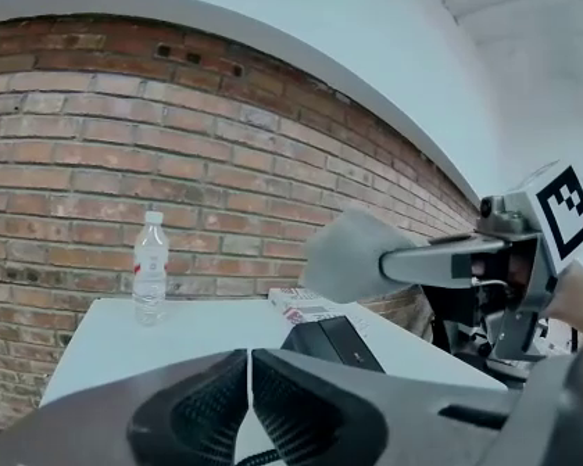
1. What distance is point <182, 204> from the camera at? Reply in plain English.
Approximately 45.3 cm.
2. Is point <290, 223> further away from the camera than the cloth at pixel <357, 251>? Write 1 for yes and 0 for no.
1
3. How far does the phone at pixel <338, 343> lie from the point of view of this shot? Reply in plain English.
Approximately 30.3 cm.
4. Which is nearest the camera out of point <103, 266> and point <264, 156>? Reply in plain English.
Point <103, 266>, it seems.
5. which is nearer, point <437, 185> or point <304, 404>
Reply in plain English.
That's point <304, 404>.
